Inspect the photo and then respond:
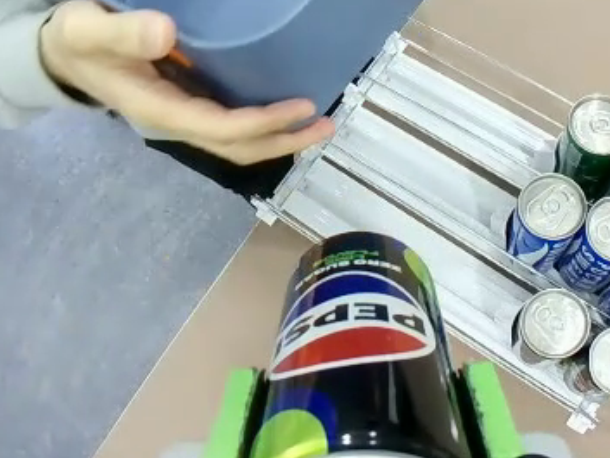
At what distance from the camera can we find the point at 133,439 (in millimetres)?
606

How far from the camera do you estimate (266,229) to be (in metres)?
0.631

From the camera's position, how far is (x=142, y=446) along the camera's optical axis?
0.602 metres

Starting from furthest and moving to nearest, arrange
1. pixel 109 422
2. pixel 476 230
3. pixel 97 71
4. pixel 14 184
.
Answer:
pixel 14 184 → pixel 109 422 → pixel 476 230 → pixel 97 71

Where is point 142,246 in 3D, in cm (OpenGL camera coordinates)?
(-44.3, -4.9, -165.7)

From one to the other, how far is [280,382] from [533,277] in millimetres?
468

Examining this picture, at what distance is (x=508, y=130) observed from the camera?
591mm

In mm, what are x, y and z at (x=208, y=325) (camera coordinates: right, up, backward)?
(-98, -98, -619)

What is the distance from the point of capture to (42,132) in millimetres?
1855

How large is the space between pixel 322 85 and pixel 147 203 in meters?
1.404

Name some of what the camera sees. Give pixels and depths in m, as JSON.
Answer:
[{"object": "dispenser", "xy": [415, 149], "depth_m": 0.611}, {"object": "can", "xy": [360, 413], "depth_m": 0.112}]

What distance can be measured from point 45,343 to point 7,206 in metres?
0.467

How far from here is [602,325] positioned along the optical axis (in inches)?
19.86

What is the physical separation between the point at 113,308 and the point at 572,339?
55.50 inches

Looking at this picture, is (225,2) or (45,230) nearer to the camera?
(225,2)

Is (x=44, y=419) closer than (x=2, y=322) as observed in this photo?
Yes

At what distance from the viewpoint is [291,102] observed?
0.333 m

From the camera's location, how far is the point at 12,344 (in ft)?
5.465
